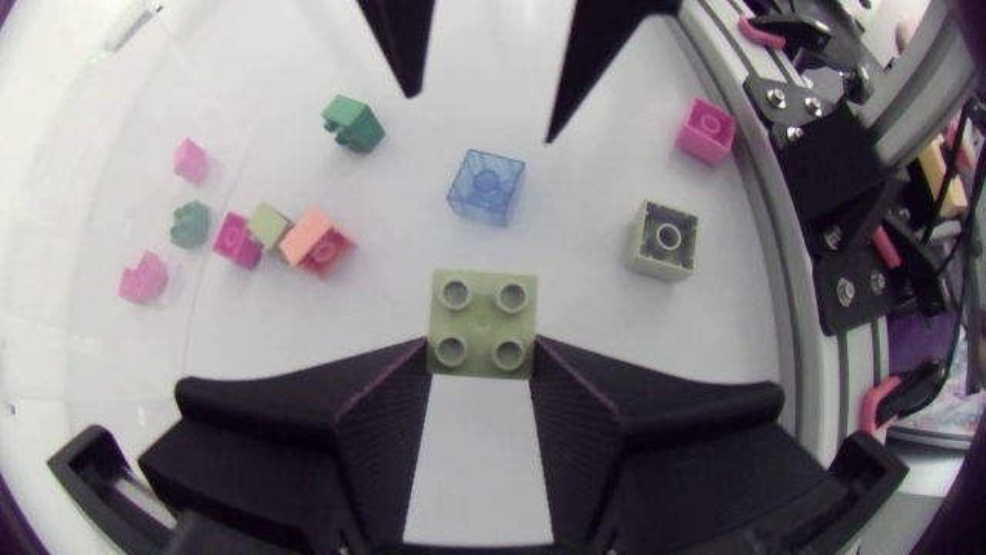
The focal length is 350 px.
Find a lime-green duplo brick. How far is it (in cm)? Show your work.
Location: (486, 319)
Opposite edges: (429, 321), (535, 328)
Span in the image = sqrt((535 - 429)^2 + (328 - 321)^2) = 106 px
True span: about 3.0 cm
Distance from the camera = focal length * true span / span in the image = 350 * 3.0 / 106 = 9.9 cm
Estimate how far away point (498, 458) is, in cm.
15.0
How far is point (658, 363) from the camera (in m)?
0.152
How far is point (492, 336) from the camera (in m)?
0.096
